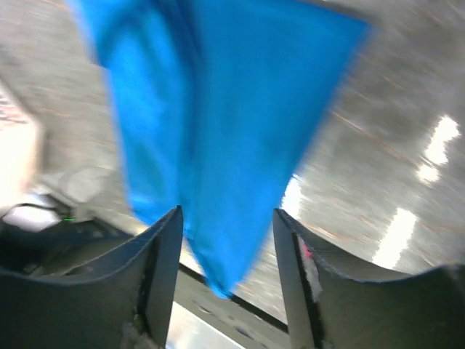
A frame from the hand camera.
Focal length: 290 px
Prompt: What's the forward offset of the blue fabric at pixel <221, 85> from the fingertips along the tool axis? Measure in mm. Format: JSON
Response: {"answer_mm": 74}

